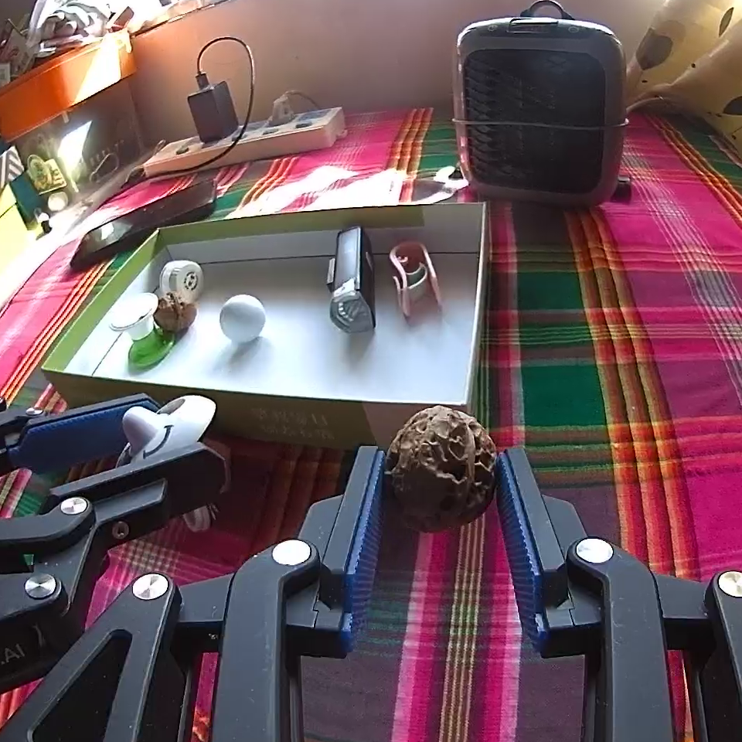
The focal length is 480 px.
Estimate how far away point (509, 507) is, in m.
0.099
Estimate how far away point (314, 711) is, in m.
0.121
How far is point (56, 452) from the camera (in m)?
0.116
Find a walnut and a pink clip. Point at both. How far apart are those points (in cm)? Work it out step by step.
Walnut: at (441, 459), depth ~ 10.8 cm
Pink clip: at (411, 260), depth ~ 27.0 cm
Gap in the image plane ~ 7.5 cm
Depth gap = 27.0 - 10.8 = 16.2 cm
Total distance = sqrt(gap in the image plane**2 + depth gap**2) = sqrt(7.5**2 + 16.2**2) = 17.9 cm
